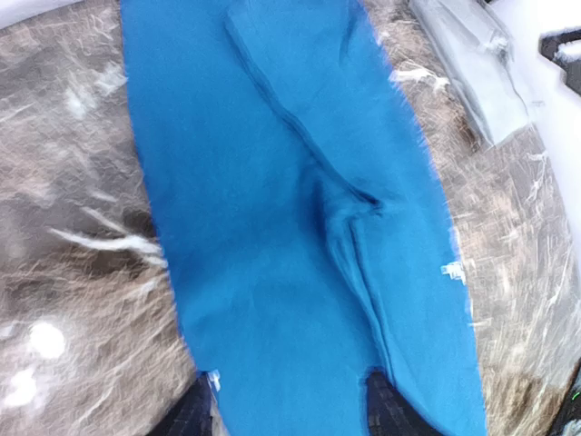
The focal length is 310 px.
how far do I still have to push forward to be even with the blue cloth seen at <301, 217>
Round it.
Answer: Still 12 cm.
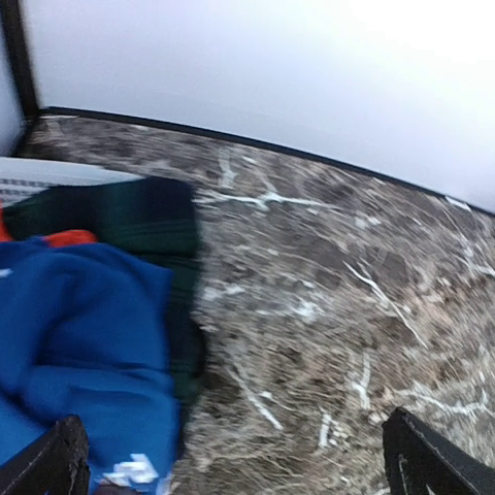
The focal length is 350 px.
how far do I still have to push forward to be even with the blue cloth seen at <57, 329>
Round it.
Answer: Still 9 cm.
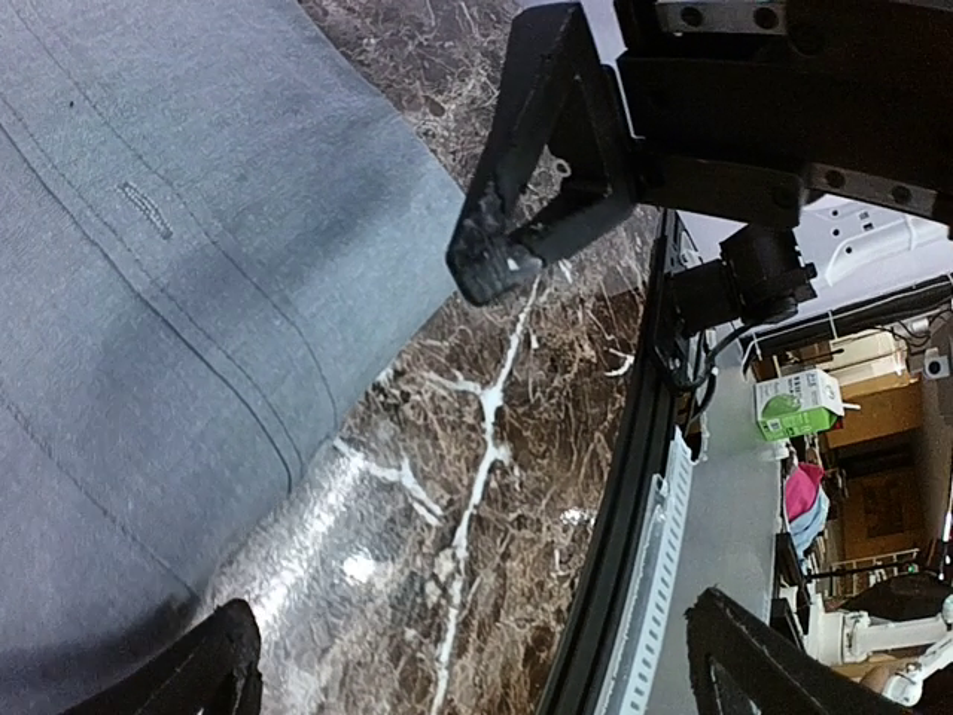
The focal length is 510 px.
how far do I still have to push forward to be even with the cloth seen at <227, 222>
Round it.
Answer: Still 6 cm.
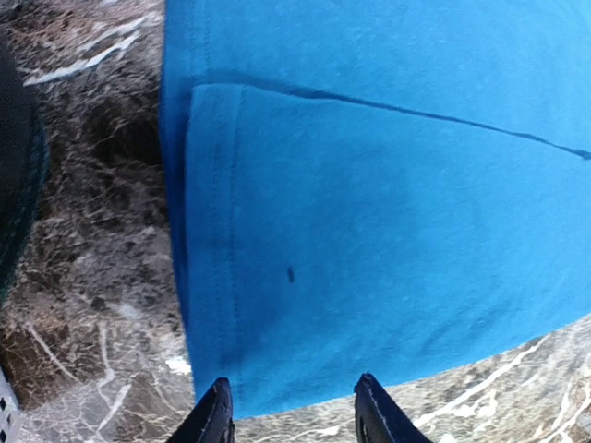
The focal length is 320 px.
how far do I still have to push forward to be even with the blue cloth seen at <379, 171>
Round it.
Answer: Still 6 cm.
